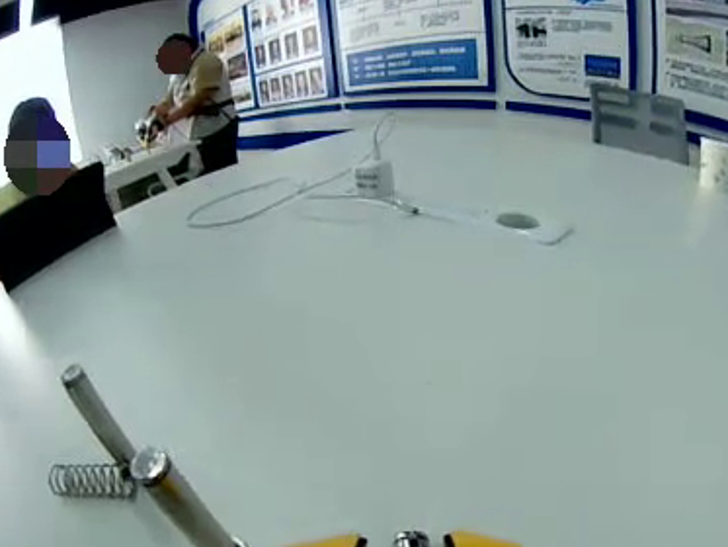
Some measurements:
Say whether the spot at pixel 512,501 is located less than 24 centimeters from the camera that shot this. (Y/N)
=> Y
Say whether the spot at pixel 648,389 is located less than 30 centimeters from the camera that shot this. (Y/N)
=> Y
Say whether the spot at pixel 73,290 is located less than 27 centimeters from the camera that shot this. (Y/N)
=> N
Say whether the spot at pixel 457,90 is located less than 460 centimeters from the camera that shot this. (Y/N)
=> Y
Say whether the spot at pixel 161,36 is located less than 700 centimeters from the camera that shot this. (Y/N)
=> Y
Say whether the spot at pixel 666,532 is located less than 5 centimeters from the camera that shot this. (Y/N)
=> N
